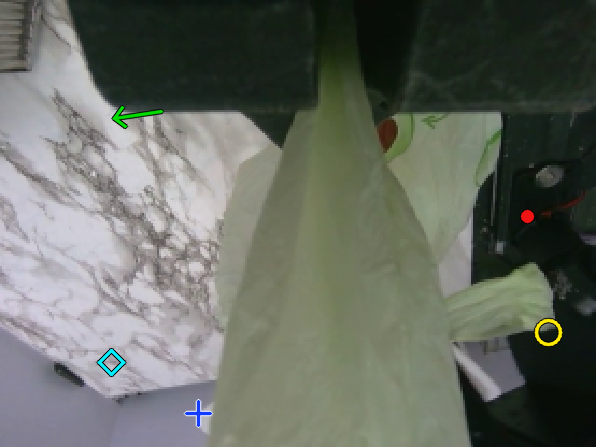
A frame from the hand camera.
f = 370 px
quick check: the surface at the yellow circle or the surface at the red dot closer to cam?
The surface at the yellow circle.
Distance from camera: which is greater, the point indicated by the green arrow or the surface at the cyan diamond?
The surface at the cyan diamond.
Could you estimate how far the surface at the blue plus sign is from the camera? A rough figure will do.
Approximately 714 millimeters.
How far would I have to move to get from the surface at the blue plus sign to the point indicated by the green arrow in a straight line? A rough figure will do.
Approximately 599 millimeters.
